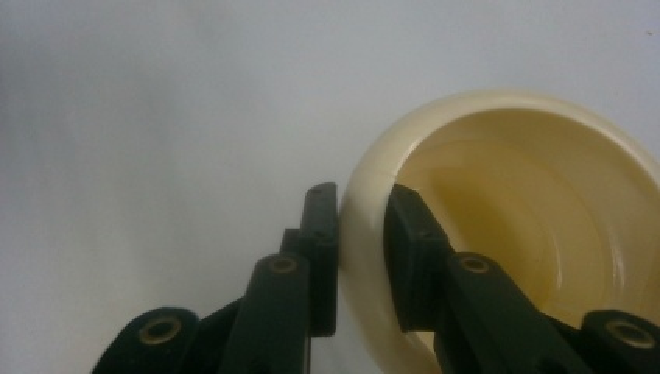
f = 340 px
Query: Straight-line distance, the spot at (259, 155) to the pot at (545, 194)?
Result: 159 millimeters.
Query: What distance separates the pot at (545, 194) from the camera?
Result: 111 millimeters.
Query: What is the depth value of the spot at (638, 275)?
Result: 90 millimeters.
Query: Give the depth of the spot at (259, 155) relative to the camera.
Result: 217 millimeters.
